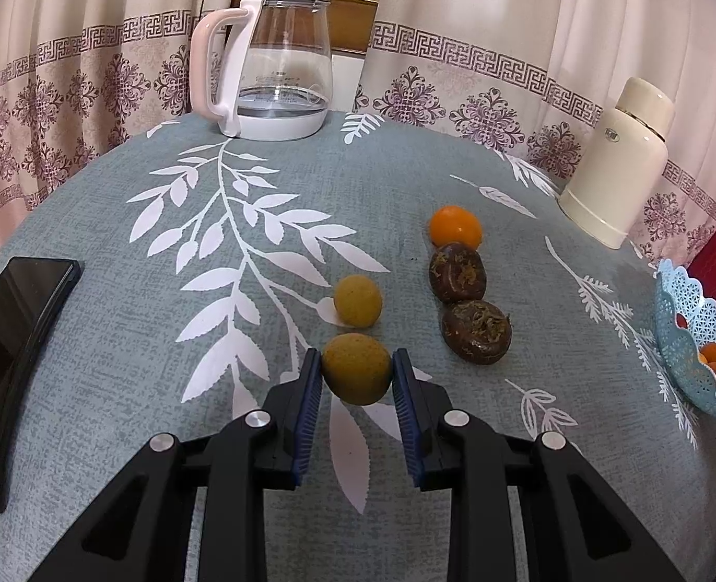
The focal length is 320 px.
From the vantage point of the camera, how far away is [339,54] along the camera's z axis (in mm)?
461

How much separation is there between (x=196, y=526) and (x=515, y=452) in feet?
0.36

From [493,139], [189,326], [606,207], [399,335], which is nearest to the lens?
[189,326]

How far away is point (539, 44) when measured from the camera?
0.37 m

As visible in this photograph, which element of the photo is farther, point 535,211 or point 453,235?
point 535,211

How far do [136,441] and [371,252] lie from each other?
0.593 feet

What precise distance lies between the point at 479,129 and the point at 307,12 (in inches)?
15.02

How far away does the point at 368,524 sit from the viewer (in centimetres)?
10.1

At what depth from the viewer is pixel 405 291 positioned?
0.662ft

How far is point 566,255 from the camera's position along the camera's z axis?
28.0 centimetres

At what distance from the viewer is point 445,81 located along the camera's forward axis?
18.26 inches

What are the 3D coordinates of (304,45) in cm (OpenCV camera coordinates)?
(-6.3, -29.0, 29.6)

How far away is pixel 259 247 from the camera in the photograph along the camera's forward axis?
0.20 meters

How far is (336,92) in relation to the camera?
498 mm

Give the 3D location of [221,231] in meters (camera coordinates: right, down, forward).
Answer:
(-0.093, -0.040, 0.203)

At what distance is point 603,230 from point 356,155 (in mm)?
349

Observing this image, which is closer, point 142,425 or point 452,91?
point 142,425
